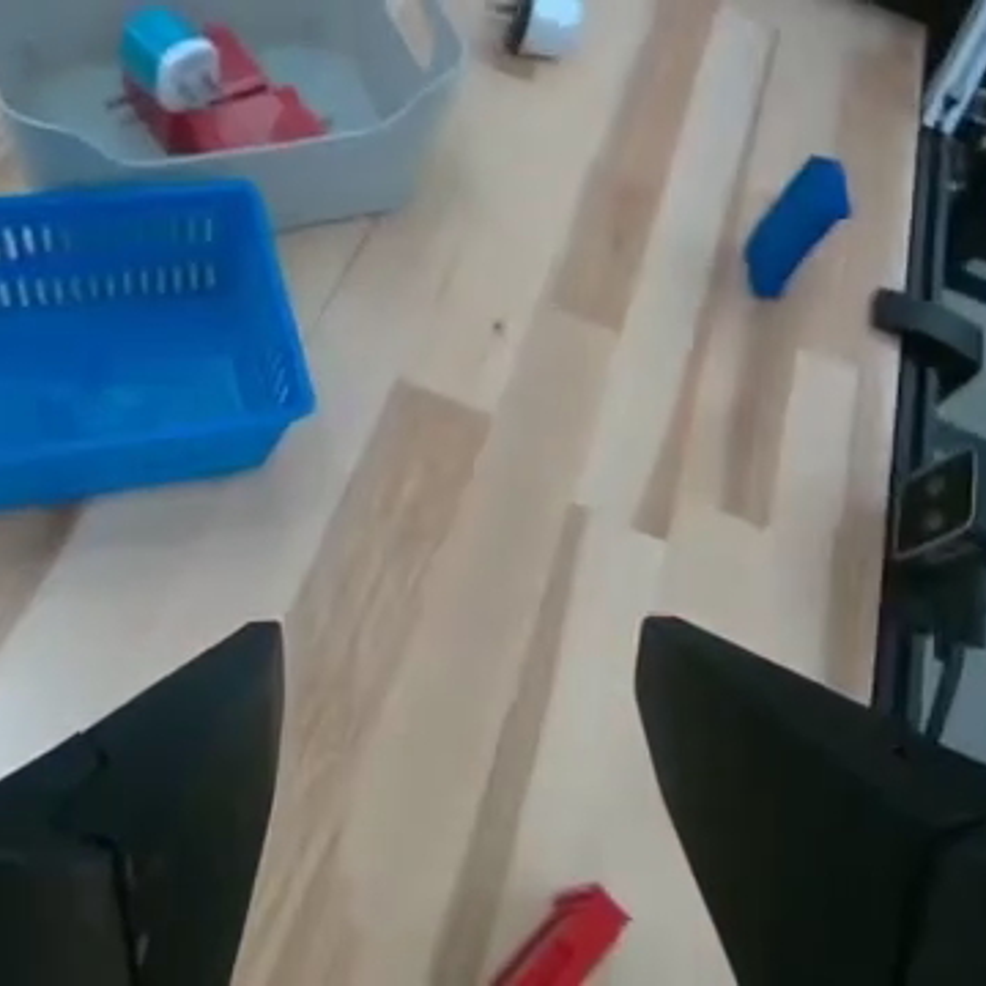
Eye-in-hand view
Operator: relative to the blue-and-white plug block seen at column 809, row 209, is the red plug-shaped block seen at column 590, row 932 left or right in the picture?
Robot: left
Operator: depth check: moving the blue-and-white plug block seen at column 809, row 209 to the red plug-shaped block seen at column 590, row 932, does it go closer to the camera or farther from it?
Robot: closer
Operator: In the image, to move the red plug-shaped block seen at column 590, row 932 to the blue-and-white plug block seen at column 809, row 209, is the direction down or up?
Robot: up
